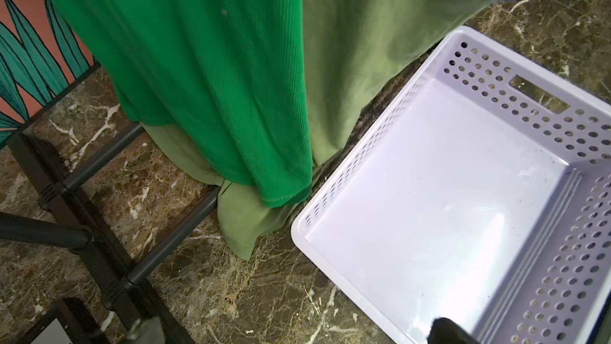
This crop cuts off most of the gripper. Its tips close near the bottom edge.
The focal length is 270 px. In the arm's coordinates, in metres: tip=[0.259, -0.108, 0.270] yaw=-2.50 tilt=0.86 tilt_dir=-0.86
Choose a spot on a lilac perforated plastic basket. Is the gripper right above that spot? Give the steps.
Lilac perforated plastic basket: pixel (544, 115)
Spot straight below the gripper: (308, 304)
Offset right in the picture ≈ 0.311 m
Offset up in the picture ≈ 0.209 m
Picture right, in the arm's axes = (cos(yaw), sin(yaw)) = (cos(-2.50), sin(-2.50)) = (-0.801, -0.598)
Picture up, in the arm's axes = (-sin(yaw), cos(yaw)) = (0.598, -0.801)
Move = offset right × picture right + offset up × picture up = 0.311 × (-0.801, -0.598) + 0.209 × (0.598, -0.801) = (-0.124, -0.353) m
New position = tip + move = (0.259, -0.108) + (-0.124, -0.353) = (0.135, -0.461) m
Distance to move = √((-0.124)² + (-0.353)²) = 0.374 m
Lined up (within 0.02 m)? 0.374 ≥ 0.02, so no
